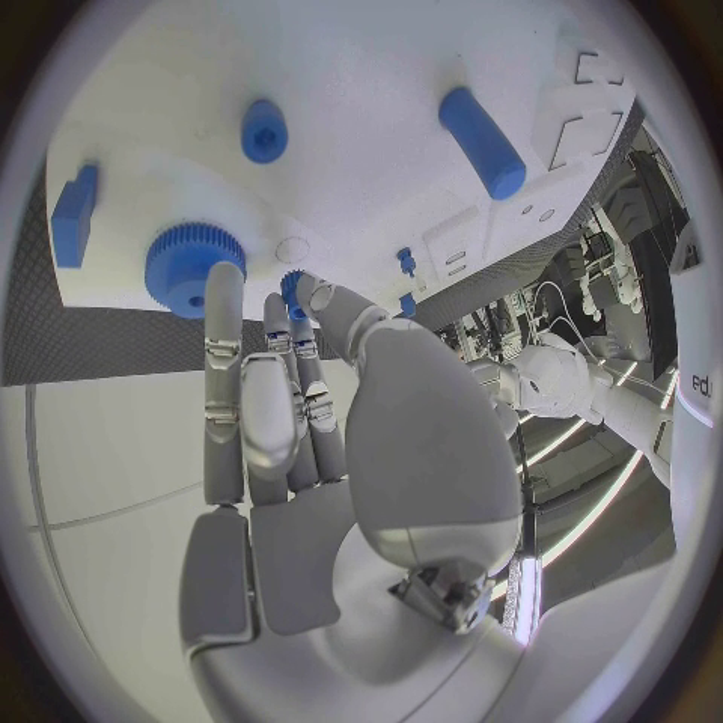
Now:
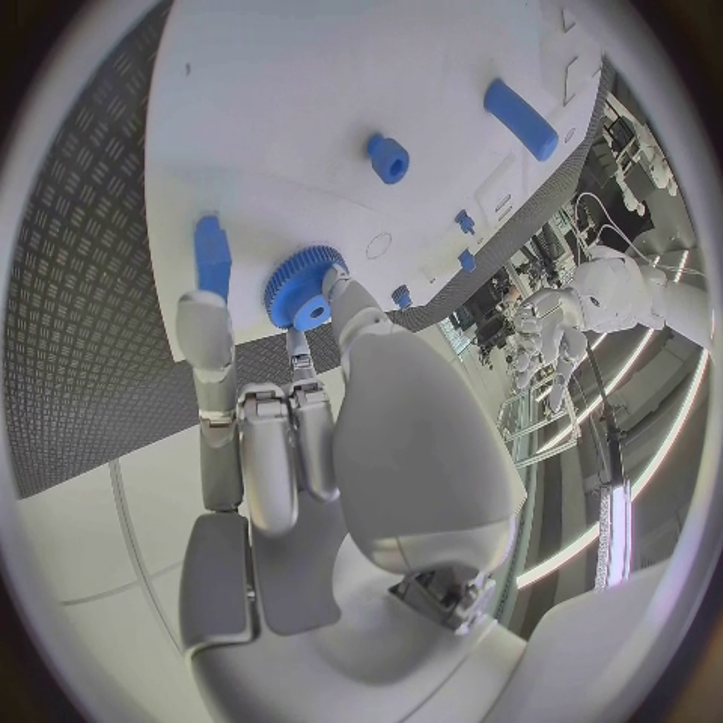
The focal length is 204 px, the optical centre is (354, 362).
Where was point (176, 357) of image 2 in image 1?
[69, 302]
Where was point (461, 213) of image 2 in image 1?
[404, 250]
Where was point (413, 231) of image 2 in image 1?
[338, 248]
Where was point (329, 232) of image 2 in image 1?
[223, 214]
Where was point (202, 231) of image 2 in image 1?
moved
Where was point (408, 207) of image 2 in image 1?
[331, 216]
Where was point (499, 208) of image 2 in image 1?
[450, 262]
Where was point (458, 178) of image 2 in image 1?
[403, 206]
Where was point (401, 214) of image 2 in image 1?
[320, 222]
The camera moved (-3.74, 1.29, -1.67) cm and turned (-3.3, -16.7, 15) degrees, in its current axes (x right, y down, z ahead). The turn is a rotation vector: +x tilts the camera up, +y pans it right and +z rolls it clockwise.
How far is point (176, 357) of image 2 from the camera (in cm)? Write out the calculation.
In image 1: (69, 302)
Lens distortion: too large to triangulate
Depth ≈ 10.8 cm
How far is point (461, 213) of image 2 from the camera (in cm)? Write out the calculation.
In image 1: (404, 250)
Lens distortion: too large to triangulate
Depth ≈ 15.9 cm
